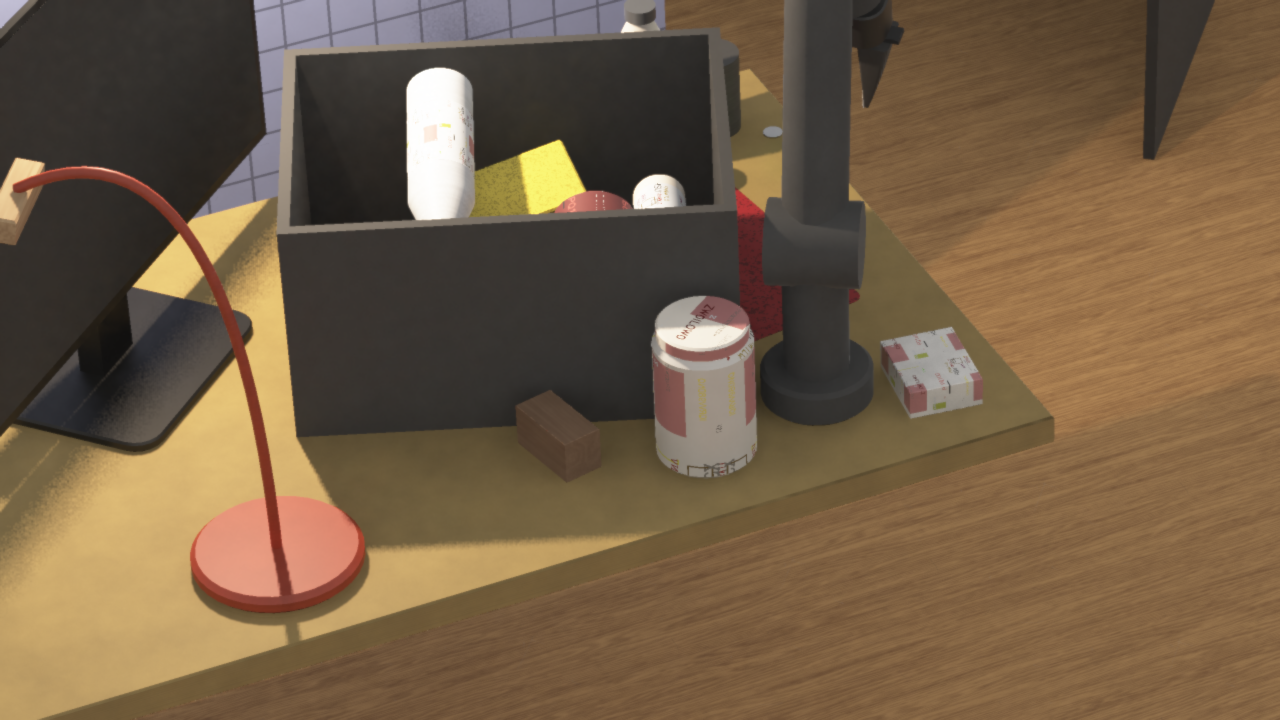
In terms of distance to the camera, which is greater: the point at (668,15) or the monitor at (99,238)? The point at (668,15) is the more distant one.
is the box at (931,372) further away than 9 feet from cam Yes.
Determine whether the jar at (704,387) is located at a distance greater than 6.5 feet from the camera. Yes.
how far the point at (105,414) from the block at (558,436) 1.4 feet
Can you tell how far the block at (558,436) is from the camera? Somewhere near 14.0 feet.
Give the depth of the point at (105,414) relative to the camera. The point at (105,414) sits about 14.4 feet away.
